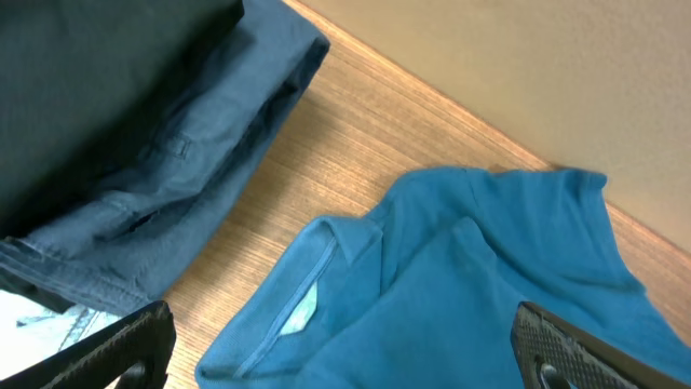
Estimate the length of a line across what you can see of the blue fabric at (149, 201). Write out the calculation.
Real size ≈ 22.9 cm
Endpoints: (56, 293), (320, 33)
Apparent size = sqrt((320 - 56)^2 + (293 - 33)^2) = 371 px
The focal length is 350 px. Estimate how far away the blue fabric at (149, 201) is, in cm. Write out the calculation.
Depth = focal length * real size / apparent size = 350 * 22.9 / 371 = 21.6 cm
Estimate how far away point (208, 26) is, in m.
0.197
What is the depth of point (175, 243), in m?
0.224
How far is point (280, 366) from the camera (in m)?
0.274
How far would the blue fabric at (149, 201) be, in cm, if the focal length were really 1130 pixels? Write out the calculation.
Depth = focal length * real size / apparent size = 1130 * 22.9 / 371 = 69.7 cm
